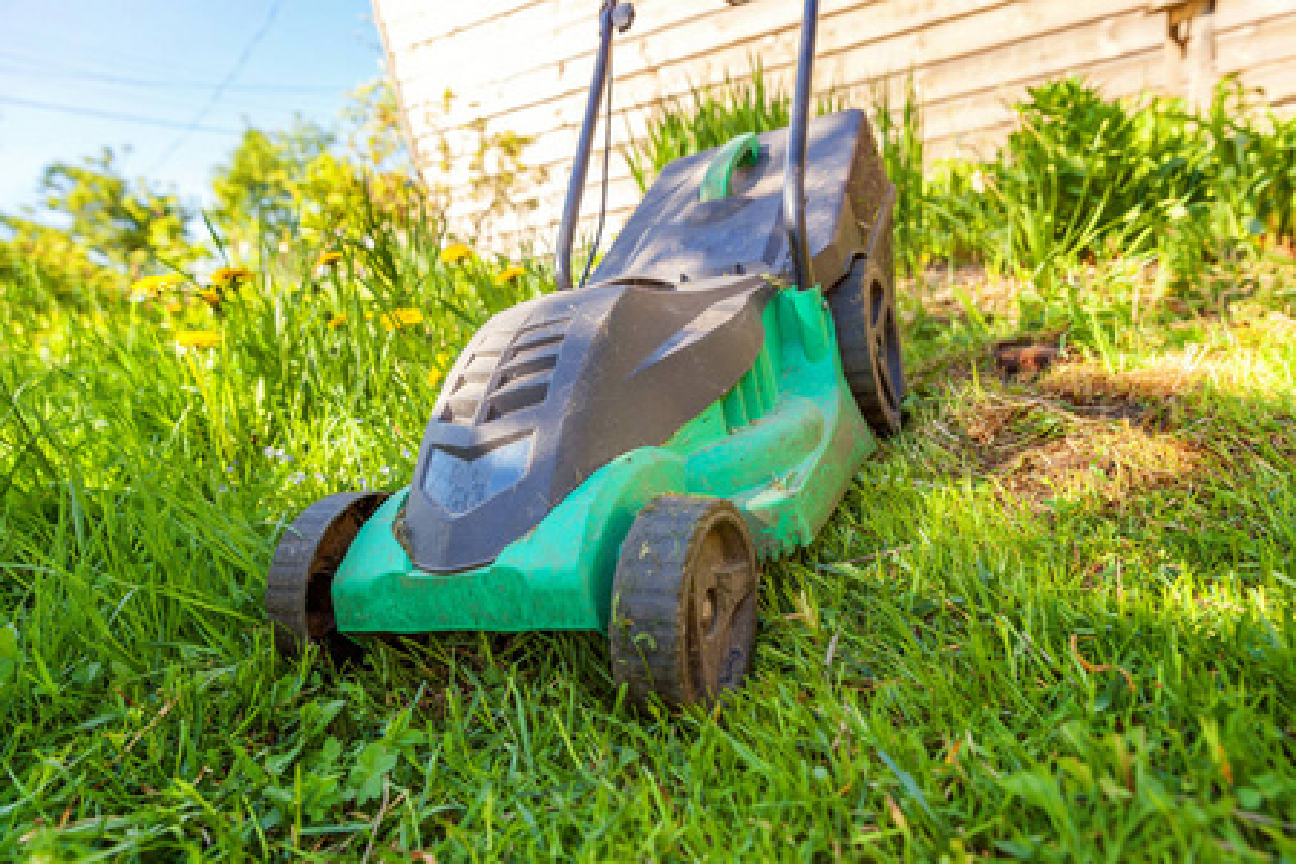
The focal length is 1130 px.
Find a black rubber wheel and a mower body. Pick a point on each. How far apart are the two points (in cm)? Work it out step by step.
Black rubber wheel: at (684, 603), depth: about 78.5 cm
Mower body: at (637, 401), depth: about 92.6 cm
Offset in the image plane: about 14.8 cm
Depth offset = 92.6 - 78.5 = 14.1 cm
Total distance = sqrt(offset in the image plane^2 + depth offset^2) = sqrt(14.8^2 + 14.1^2) = 20.4 cm
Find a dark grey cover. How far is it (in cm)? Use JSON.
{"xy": [568, 404], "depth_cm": 88.2}
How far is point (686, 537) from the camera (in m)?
0.80
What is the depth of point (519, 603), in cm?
81.9
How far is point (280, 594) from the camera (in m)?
0.92
